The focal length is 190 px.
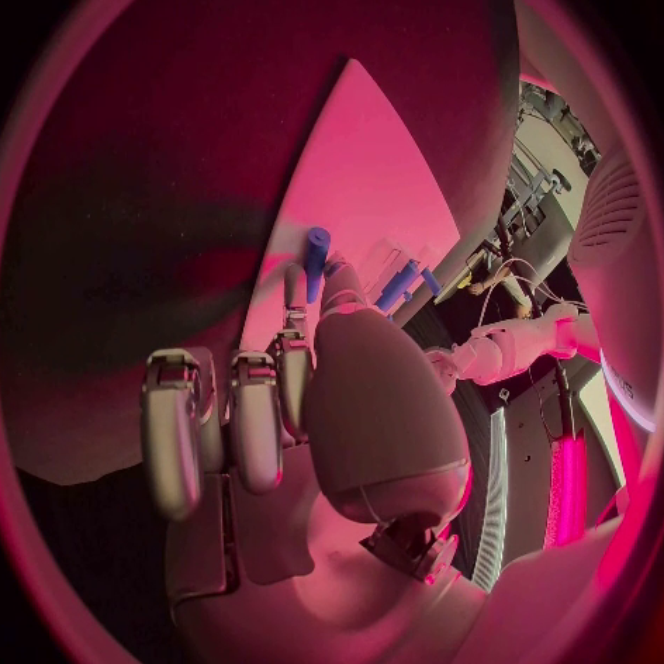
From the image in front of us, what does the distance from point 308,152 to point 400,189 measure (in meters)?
0.082

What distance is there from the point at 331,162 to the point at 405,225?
0.110 m

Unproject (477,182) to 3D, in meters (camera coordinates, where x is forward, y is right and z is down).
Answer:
(0.183, 0.199, -0.162)

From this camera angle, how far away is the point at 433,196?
15.3cm

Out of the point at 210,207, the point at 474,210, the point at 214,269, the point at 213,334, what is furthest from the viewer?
the point at 474,210

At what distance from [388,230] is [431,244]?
12.5 centimetres

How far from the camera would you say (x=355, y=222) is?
126 millimetres

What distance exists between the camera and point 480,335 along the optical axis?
14.57 inches

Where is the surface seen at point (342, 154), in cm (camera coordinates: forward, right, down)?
(8.0, 0.6, -7.2)

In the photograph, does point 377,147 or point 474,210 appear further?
point 474,210

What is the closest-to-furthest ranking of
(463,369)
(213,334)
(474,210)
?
(213,334)
(474,210)
(463,369)

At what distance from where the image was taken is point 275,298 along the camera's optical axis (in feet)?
0.455

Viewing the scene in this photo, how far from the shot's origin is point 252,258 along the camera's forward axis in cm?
10.2

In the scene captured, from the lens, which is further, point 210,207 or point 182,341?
point 182,341

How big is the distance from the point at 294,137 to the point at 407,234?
0.482 feet

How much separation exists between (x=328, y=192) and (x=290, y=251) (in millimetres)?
37

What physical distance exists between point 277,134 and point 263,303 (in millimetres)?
93

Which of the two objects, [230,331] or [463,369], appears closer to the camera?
[230,331]

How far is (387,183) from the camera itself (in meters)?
0.111

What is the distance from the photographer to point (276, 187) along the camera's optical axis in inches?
3.13

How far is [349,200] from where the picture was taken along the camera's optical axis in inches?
4.22

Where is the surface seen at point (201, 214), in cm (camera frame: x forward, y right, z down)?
(6.6, -5.7, -4.2)

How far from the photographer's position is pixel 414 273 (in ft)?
0.624
